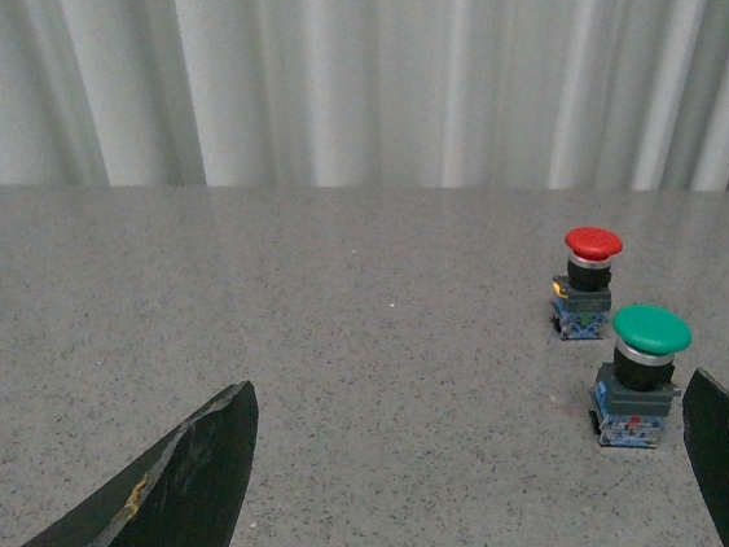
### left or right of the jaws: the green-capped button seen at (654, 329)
Right.

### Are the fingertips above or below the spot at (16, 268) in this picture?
Below.

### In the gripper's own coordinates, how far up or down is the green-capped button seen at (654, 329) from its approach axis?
Down by 8.1 centimetres.

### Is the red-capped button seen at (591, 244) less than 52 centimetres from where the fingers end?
Yes.

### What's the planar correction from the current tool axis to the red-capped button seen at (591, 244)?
Right by 11.0 centimetres, down by 7.9 centimetres.

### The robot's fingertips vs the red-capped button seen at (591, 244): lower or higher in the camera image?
Lower.

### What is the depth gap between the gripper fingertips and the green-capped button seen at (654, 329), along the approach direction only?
13.7 centimetres.

